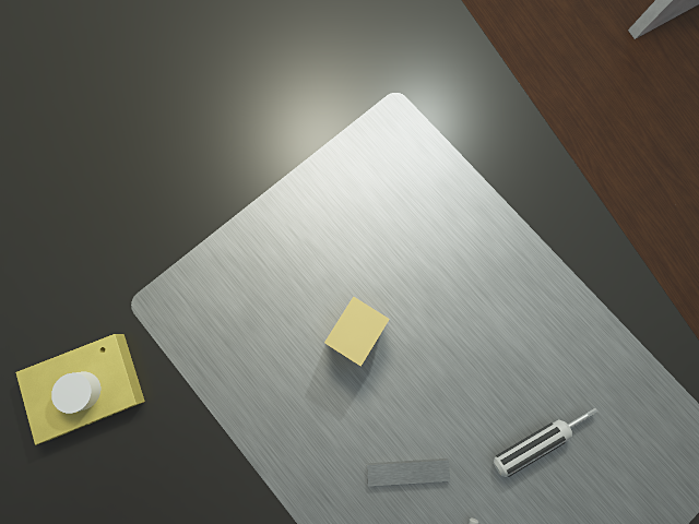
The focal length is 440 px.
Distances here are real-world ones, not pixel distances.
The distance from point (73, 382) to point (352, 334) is 241 millimeters.
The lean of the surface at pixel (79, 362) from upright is 90°.
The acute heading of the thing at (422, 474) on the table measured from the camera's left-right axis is 3°.
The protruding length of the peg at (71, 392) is 15 millimeters.
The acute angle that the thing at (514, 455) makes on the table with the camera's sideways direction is 28°.
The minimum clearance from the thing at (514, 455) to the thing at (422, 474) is 40 millimeters.
